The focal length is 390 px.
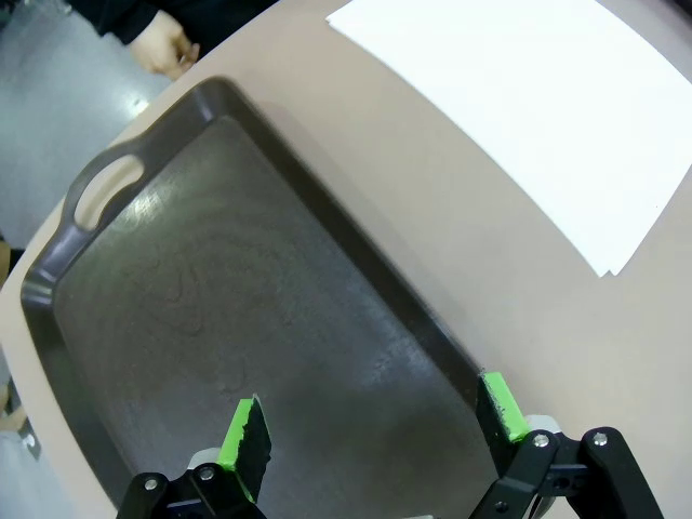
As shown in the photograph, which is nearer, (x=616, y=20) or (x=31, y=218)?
(x=616, y=20)

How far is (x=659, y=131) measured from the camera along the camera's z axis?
0.226 metres

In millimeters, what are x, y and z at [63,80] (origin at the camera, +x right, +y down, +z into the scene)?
(-1529, -994, 1561)

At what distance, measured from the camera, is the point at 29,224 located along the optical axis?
1.439 metres

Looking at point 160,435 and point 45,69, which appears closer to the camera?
point 160,435

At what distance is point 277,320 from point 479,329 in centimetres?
12.9

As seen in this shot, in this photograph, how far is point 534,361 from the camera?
0.729 ft

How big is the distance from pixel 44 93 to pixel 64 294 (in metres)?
2.159

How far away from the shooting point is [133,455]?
25.4 centimetres

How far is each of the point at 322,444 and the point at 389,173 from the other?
18.5cm

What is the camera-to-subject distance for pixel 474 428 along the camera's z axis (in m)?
0.218

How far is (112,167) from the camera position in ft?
0.977

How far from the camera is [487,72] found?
0.257 m

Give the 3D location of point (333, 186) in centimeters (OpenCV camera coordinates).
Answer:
(-0.7, -5.2, 26.2)

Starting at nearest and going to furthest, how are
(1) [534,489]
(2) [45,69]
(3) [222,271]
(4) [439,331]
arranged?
(1) [534,489]
(4) [439,331]
(3) [222,271]
(2) [45,69]

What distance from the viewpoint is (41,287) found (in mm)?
289

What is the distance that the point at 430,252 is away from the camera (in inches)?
9.62

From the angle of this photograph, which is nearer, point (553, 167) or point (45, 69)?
point (553, 167)

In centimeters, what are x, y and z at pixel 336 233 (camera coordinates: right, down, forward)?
(-0.5, -1.9, 25.1)

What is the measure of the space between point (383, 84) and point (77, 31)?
8.037 feet

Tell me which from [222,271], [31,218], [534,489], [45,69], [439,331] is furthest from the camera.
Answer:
[45,69]

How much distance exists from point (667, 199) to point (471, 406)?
0.701ft
